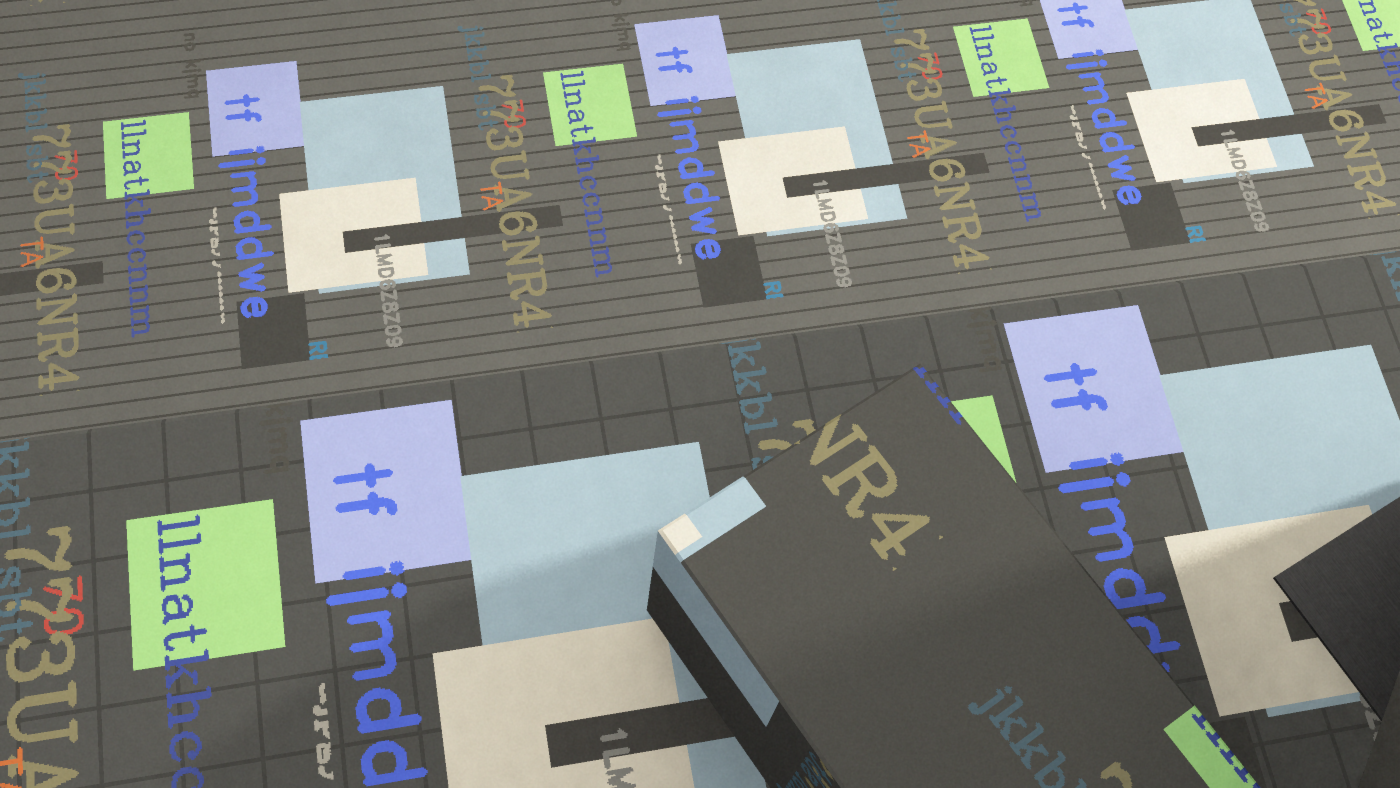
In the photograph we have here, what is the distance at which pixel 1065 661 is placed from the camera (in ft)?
1.192

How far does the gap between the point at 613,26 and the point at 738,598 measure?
3.323 feet

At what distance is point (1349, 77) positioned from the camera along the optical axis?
1343 millimetres

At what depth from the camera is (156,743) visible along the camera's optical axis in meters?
0.409

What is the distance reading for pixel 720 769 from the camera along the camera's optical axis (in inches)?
16.37

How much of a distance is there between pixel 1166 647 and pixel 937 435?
0.106m

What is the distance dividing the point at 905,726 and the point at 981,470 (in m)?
0.064

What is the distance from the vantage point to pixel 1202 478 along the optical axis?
45.8 centimetres

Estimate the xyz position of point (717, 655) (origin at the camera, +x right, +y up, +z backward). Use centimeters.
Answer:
(0.4, -6.3, -38.5)

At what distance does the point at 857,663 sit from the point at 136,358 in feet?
3.037

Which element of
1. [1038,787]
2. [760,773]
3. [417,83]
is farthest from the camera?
[417,83]

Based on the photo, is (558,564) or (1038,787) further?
(558,564)

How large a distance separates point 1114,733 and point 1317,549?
0.127 metres

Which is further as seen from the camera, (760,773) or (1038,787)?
(760,773)

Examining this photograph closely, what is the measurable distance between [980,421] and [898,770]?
0.450 ft

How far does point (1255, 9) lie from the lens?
1.365 metres

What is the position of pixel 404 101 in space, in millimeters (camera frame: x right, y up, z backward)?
(-233, 231, -1270)

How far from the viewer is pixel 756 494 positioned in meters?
0.374

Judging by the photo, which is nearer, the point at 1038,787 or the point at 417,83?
the point at 1038,787

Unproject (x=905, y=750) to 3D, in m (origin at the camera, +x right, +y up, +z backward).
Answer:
(0.045, -0.078, -0.353)

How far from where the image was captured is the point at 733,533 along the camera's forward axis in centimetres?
37.0

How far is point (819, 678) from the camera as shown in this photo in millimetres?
358

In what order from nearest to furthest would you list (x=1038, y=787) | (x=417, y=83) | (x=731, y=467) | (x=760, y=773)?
(x=1038, y=787)
(x=760, y=773)
(x=731, y=467)
(x=417, y=83)
